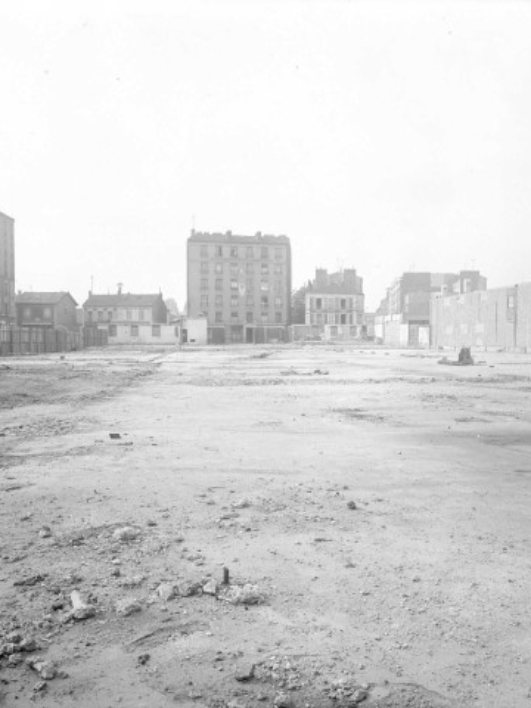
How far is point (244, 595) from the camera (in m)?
3.934
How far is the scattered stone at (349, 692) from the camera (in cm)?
293.2
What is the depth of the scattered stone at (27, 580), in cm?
419.1
